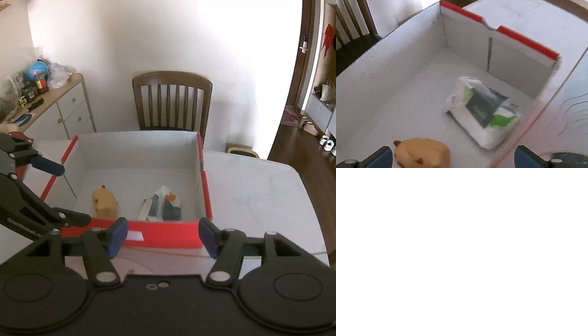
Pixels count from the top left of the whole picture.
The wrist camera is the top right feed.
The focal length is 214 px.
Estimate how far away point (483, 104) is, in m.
0.274
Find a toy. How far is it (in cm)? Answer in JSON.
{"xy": [424, 160], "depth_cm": 24.0}
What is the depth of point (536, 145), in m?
0.282
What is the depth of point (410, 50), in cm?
31.3
